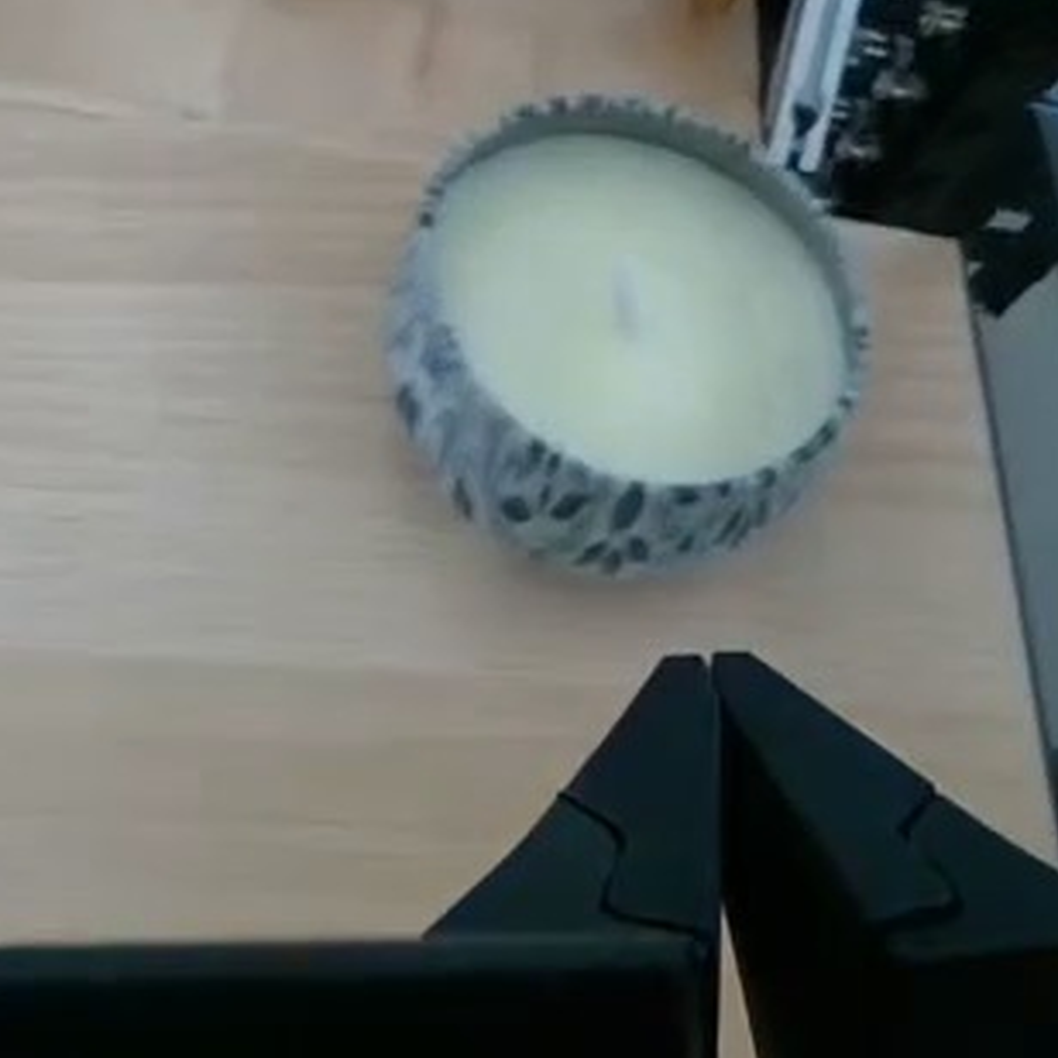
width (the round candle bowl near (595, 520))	0.059 metres.
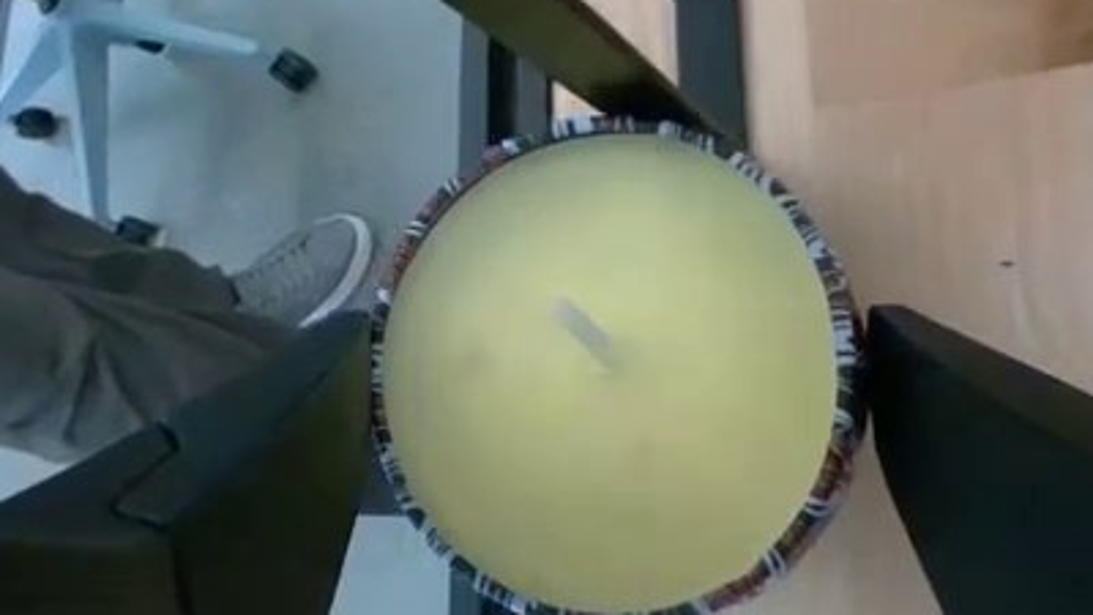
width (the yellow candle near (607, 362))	0.049 metres.
